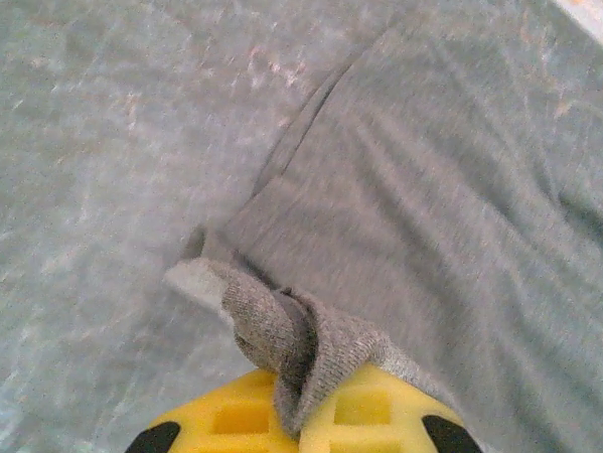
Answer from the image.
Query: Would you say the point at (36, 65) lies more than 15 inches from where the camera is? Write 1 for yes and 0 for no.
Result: 0
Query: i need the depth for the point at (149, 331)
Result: 244 millimetres
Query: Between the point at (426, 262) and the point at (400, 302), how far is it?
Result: 37 millimetres
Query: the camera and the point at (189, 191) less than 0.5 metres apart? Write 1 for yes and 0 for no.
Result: 1
